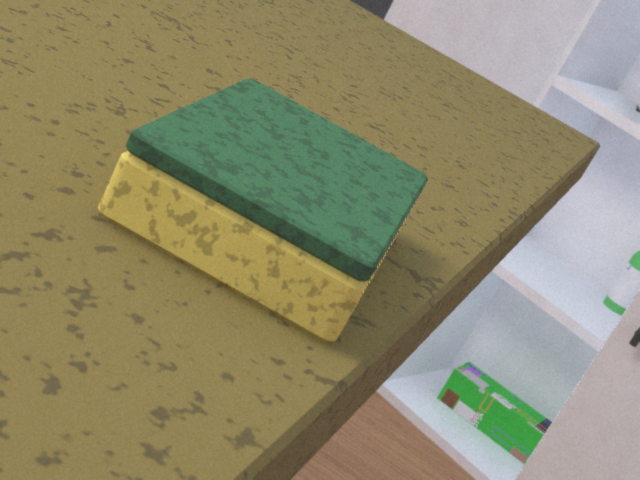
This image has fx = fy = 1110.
### Find the depth of point (103, 150). Reply in plain English.
In this image, the depth of point (103, 150) is roughly 13.1 inches.

### Find the depth of the sponge at (265, 202). Reply in plain English.
The camera is separated from the sponge at (265, 202) by 11.0 inches.

### Is the camera closer to point (133, 425) than to point (114, 100)? Write 1 for yes and 0 for no.
1

### camera to point (154, 206) distance pls
Reply in plain English.
The range from the camera to point (154, 206) is 11.2 inches.

### Is point (277, 82) more distant from the camera than 30 inches? Write 1 for yes and 0 for no.
0

### Work out how far point (277, 82) is from the sponge at (265, 202). Reply in plain English.
The Euclidean distance from point (277, 82) to the sponge at (265, 202) measures 9.2 inches.

### I'm checking: point (368, 353) further than 6 inches from the camera? Write 1 for yes and 0 for no.
1

